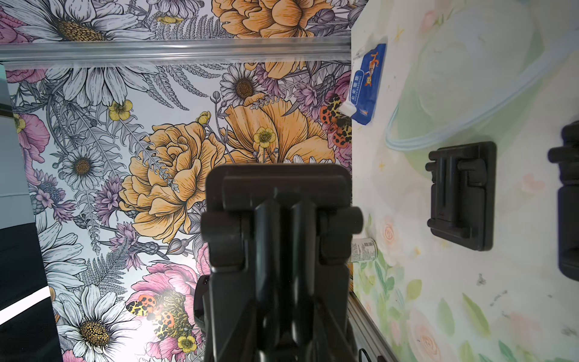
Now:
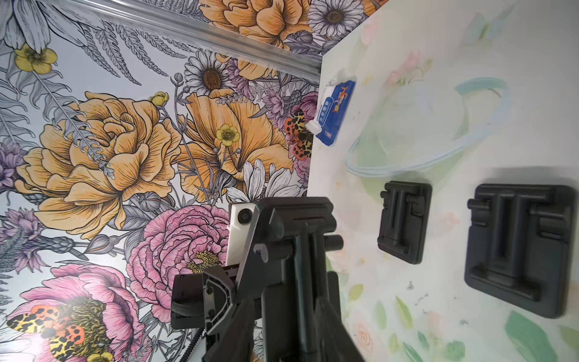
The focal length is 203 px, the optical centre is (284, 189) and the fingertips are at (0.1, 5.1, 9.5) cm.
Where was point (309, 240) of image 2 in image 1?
[282, 211]
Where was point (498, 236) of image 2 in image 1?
out of view
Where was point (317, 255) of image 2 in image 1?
[299, 233]
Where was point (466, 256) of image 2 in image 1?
[558, 233]
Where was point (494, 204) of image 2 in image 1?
out of view
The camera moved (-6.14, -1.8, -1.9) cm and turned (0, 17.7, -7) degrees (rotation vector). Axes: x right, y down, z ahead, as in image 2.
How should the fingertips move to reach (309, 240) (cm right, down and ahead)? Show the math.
Match in image 1: (282, 211)
Lens distortion: small
Without the rotation = (282, 211) rotated by (0, -17.7, 7) degrees = (214, 208)
Shift in x = 214 - 309 = -95 px
Pixels from centre = 214 - 284 = -70 px
Depth = (focal length * move right - pixels from centre * move ahead) / shift = (203 * (-6.14) - (-70) * (-1.9)) / (-95) = (-1246.42 - 133) / (-95) = -1379.42 / (-95) = 14.5 cm
Right of the camera ≈ 1.8 cm
Down from the camera ≈ 3.4 cm
Offset = (right, down, depth) - fingertips = (1.8, 3.4, 14.5) - (0.1, 5.1, 9.5) = (1.7, -1.7, 5.0) cm
Between the fingers? no
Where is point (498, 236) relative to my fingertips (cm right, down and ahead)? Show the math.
Match in image 1: out of view, so can't triangulate
Depth by eye ≈ 21.3 cm
Right of the camera ≈ 22.6 cm
Down from the camera ≈ 4.6 cm
Offset = (right, down, depth) - fingertips = (22.6, 4.6, 21.3) - (0.1, 5.1, 9.5) = (22.5, -0.5, 11.8) cm
Between the fingers? no
